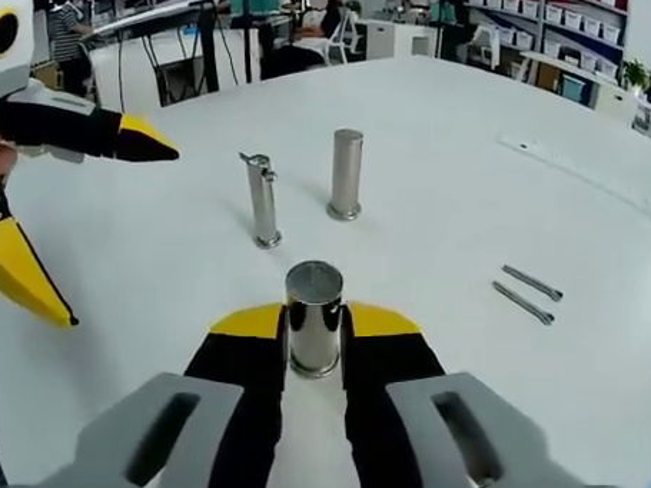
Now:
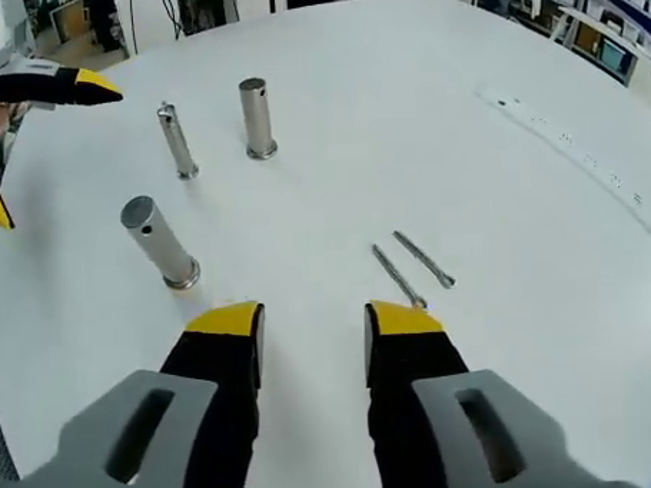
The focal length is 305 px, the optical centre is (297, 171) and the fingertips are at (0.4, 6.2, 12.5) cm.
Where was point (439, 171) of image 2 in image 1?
[507, 209]
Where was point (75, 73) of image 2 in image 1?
[117, 117]
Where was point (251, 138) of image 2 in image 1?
[336, 195]
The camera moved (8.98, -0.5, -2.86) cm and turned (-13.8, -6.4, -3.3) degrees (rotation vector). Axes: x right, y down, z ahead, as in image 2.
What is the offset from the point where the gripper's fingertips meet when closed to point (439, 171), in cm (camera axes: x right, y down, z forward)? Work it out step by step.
Match in image 1: (507, 209)
Lens distortion: too large to triangulate
Depth ≈ 22.9 cm
Right of the camera ≈ 11.6 cm
Down from the camera ≈ -0.1 cm
Offset = (right, down, depth) - fingertips = (11.6, -0.1, 22.9) - (0.4, 6.2, 12.5) = (11.2, -6.3, 10.4) cm
Between the fingers? no
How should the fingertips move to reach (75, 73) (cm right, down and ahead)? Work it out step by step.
Match in image 1: (117, 117)
Lens distortion: too large to triangulate
Depth ≈ 19.8 cm
Right of the camera ≈ -18.9 cm
Down from the camera ≈ -8.4 cm
Offset = (right, down, depth) - fingertips = (-18.9, -8.4, 19.8) - (0.4, 6.2, 12.5) = (-19.3, -14.6, 7.3) cm
Between the fingers? no
